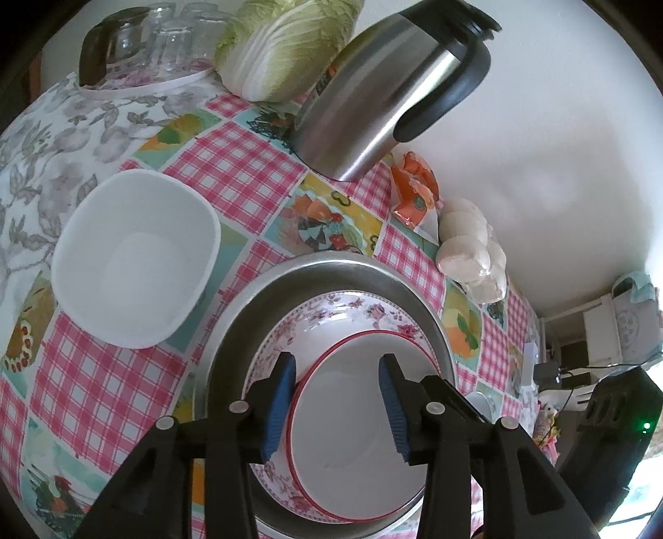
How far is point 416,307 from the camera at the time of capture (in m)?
0.225

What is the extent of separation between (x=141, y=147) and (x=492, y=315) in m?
0.590

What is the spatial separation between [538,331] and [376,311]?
69.4 cm

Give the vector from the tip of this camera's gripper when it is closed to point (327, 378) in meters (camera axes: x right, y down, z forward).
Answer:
(-0.005, 0.020, 0.025)

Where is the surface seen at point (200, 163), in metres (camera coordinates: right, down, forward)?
(-0.135, -0.128, 0.205)

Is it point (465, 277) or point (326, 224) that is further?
point (465, 277)

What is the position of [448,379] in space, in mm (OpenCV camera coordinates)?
(111, 86, 221)

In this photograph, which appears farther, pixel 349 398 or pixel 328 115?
pixel 328 115

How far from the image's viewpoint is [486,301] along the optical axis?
0.369 m

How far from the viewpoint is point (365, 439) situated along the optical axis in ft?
0.511

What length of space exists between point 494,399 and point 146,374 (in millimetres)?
490

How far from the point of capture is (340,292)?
0.598 ft

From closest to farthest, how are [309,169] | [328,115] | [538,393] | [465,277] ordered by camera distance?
[328,115], [309,169], [465,277], [538,393]

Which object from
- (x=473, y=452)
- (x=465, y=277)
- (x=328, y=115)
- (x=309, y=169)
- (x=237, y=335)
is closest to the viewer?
(x=473, y=452)

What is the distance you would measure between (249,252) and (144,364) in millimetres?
129

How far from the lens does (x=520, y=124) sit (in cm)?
27.7

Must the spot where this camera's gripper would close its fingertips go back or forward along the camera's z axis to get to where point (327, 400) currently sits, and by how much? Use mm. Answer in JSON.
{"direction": "forward", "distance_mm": 23}

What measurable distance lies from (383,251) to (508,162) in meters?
0.332

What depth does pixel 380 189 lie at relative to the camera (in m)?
0.340

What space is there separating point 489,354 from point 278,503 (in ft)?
1.320

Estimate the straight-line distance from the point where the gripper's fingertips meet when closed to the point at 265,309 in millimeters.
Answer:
52

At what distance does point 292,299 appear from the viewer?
0.531ft

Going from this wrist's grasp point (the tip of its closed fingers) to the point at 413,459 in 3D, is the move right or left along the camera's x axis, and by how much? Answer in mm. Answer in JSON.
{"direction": "right", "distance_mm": 25}

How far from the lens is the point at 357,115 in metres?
0.216

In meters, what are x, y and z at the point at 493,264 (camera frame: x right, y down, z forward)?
(0.240, -0.041, 0.333)

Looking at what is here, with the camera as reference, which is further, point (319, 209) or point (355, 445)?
point (319, 209)

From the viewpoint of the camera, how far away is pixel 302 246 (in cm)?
24.1
